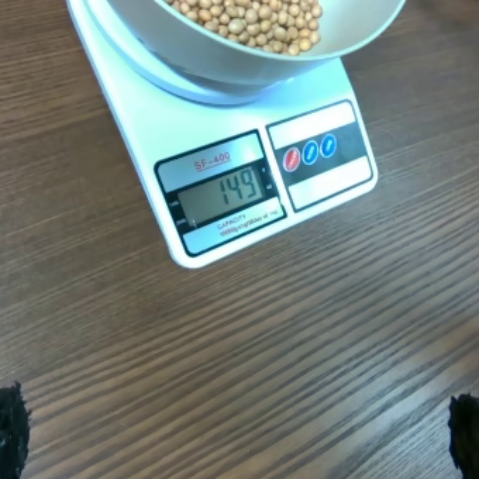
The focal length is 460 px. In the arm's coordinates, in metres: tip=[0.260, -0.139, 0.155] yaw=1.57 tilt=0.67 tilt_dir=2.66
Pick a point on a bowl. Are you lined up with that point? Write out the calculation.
Bowl: at (195, 50)
Going straight down, the gripper lands at: (140, 351)
Gap right in the picture ≈ 0.006 m
Gap up in the picture ≈ 0.130 m
Picture right, in the arm's axes = (cos(yaw), sin(yaw)) = (cos(1.57), sin(1.57)) = (0.001, 1.000)
Picture up, in the arm's axes = (-sin(yaw), cos(yaw)) = (-1.000, 0.001)
Move = gap right · picture right + gap up · picture up = 0.006 · (0.001, 1.000) + 0.130 · (-1.000, 0.001) = (-0.130, 0.006) m
Goal = tip + move = (0.260, -0.139) + (-0.130, 0.006) = (0.130, -0.133) m
Length of the move = √((-0.130)² + 0.006²) = 0.130 m
Lined up (within 0.02 m)? 0.130 ≥ 0.02, so no
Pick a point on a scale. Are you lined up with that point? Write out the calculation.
Scale: at (254, 157)
Going straight down, the gripper lands at: (140, 351)
Gap right in the picture ≈ 0.058 m
Gap up in the picture ≈ 0.112 m
Picture right, in the arm's axes = (cos(yaw), sin(yaw)) = (cos(1.57), sin(1.57)) = (0.001, 1.000)
Picture up, in the arm's axes = (-sin(yaw), cos(yaw)) = (-1.000, 0.001)
Move = gap right · picture right + gap up · picture up = 0.058 · (0.001, 1.000) + 0.112 · (-1.000, 0.001) = (-0.112, 0.058) m
Goal = tip + move = (0.260, -0.139) + (-0.112, 0.058) = (0.148, -0.081) m
Length of the move = √((-0.112)² + 0.058²) = 0.126 m
Lined up (within 0.02 m)? 0.126 ≥ 0.02, so no
